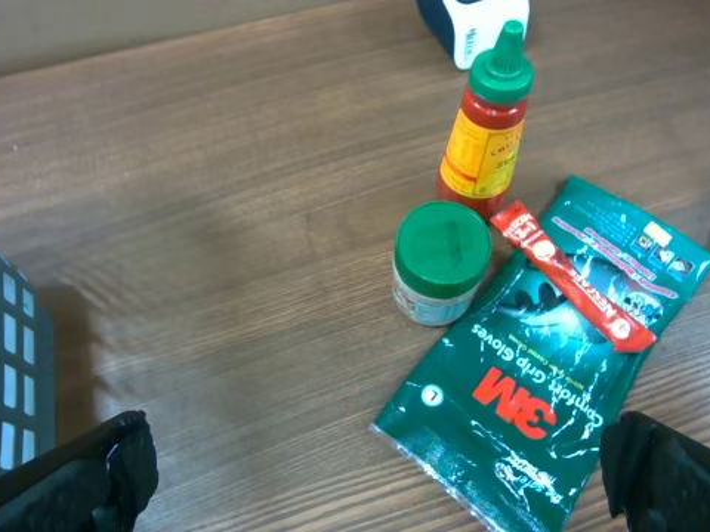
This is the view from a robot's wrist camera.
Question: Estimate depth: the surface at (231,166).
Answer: 471 mm

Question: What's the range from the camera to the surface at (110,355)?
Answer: 390 mm

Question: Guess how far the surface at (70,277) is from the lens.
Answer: 425 mm

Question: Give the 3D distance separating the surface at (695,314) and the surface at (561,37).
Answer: 343 mm

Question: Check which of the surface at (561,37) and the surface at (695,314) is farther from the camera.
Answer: The surface at (561,37)

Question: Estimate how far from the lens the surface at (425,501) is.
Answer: 327 mm

